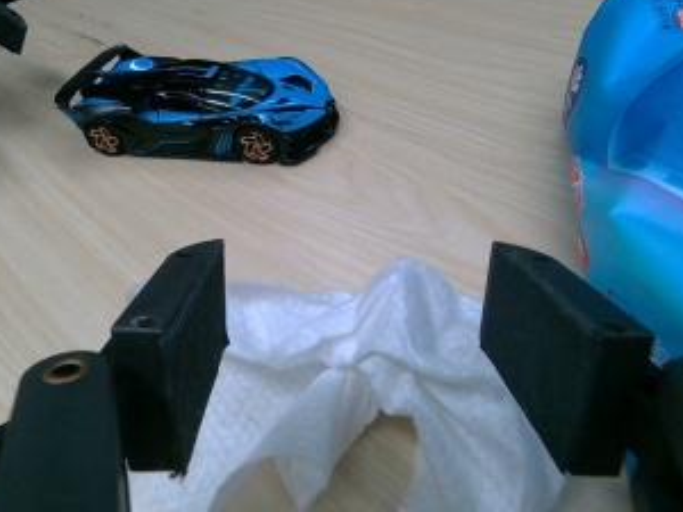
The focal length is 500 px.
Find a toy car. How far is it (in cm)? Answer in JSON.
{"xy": [160, 108], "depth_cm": 26.2}
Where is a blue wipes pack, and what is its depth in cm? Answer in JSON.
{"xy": [677, 96], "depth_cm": 15.0}
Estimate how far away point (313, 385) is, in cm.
16.0
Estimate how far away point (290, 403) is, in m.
0.160
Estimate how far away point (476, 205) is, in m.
0.212
